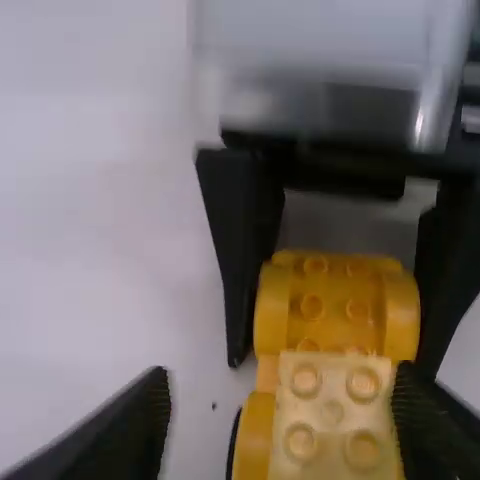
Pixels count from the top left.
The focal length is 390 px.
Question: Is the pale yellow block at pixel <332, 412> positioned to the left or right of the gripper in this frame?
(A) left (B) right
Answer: (B)

